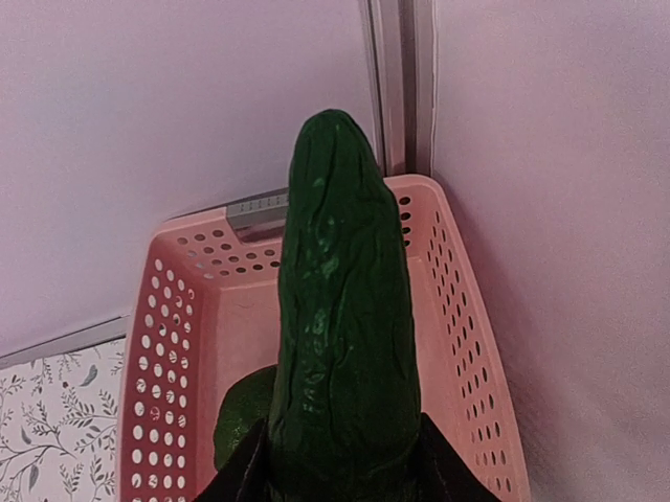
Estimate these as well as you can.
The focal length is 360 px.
Of the two, pixel (163, 36) and pixel (247, 397), which is closest to the camera? Tell me briefly.

Pixel (163, 36).

Pixel (487, 119) and pixel (220, 362): which is further from the camera? Tell me briefly.

Pixel (220, 362) is further away.

Tell me the distance between pixel (251, 187) and pixel (163, 36). Roughly is fine. Tell me briefly.

About 12 cm apart.

